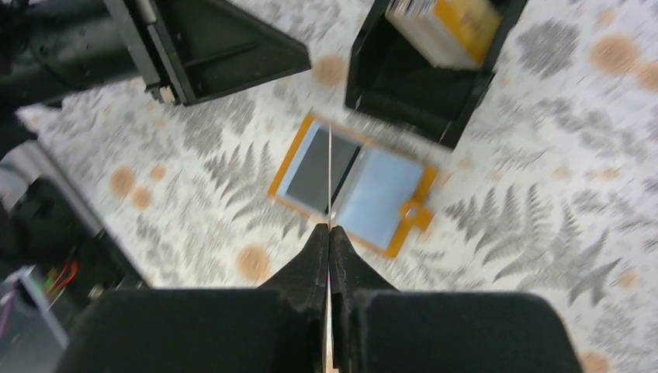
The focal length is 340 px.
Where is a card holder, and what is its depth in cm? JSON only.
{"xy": [382, 182], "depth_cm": 34.7}
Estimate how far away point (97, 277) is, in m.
0.414
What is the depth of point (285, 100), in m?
0.399
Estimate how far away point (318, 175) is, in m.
0.374
